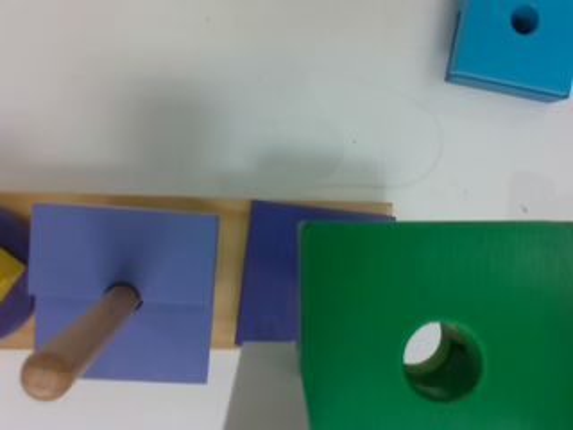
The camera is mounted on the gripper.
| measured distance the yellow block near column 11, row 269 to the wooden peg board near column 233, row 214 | 4.5 in. |
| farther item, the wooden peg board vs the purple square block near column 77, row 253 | The wooden peg board. |
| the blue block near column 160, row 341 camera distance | 9.7 in. |
